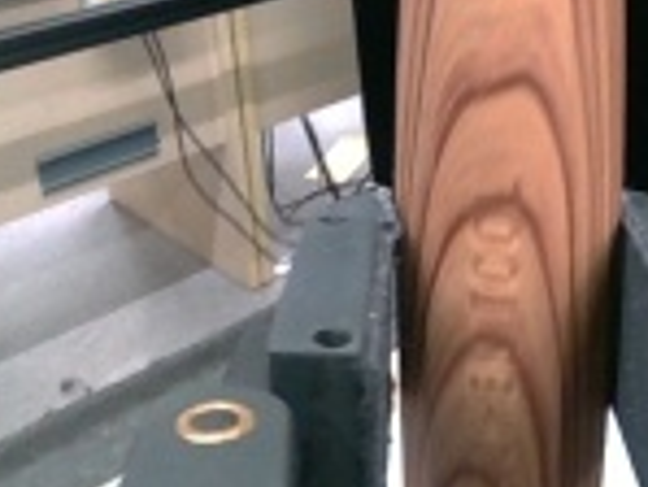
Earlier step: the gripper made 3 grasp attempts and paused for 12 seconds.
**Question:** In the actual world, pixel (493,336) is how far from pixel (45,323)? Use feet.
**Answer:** 6.1 ft

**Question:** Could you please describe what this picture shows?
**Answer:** A piece of wood-grained material with faint embossed lettering stands upright between dark grey gripper parts, with pale wooden furniture and dark cables in the background.

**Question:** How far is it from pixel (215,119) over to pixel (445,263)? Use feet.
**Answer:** 5.4 ft

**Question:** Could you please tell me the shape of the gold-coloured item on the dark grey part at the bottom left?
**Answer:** It is ring-shaped.

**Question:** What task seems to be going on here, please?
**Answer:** The gripper seems to be grasping or holding a wood-grained object.

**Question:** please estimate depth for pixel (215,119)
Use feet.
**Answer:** 5.6 ft

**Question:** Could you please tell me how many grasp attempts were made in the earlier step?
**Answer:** The gripper made 3 grasp attempts.

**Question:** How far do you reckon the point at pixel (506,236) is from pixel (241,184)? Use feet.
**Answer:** 5.6 ft

